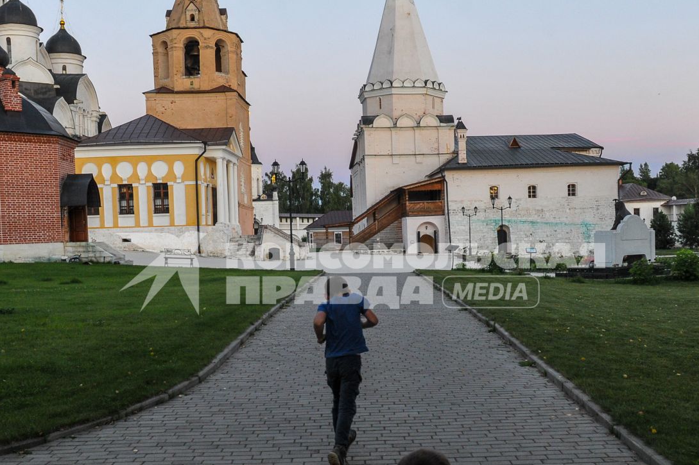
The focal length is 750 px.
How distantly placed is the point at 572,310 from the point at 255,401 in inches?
391

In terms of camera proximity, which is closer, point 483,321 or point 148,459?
point 148,459

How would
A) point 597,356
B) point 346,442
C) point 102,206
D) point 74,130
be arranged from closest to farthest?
point 346,442, point 597,356, point 102,206, point 74,130

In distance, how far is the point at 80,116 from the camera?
50.0 meters

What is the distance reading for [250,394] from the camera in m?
9.37

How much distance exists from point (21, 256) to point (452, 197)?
3229 centimetres

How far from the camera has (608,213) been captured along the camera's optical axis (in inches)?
2213

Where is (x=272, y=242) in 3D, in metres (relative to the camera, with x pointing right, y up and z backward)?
(-4.27, -0.57, -42.00)

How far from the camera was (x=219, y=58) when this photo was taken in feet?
148

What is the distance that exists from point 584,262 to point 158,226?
2183cm

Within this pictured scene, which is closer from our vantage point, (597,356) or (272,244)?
(597,356)

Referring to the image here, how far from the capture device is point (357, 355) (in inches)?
252

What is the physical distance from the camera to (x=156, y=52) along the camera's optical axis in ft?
146

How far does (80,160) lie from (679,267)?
28562mm

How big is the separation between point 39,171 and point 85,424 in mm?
25246

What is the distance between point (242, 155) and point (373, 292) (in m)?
24.7

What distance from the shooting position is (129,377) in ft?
31.6

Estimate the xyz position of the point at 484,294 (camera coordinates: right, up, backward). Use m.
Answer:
(3.81, -1.75, -21.20)

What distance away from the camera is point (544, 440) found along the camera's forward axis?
7106 millimetres

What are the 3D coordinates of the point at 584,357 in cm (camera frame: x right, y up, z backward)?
(337, -180, -1069)

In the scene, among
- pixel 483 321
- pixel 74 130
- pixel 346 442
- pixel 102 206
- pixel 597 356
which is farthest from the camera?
pixel 74 130

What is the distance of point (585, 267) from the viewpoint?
98.9ft

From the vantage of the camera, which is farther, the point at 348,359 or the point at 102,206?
the point at 102,206
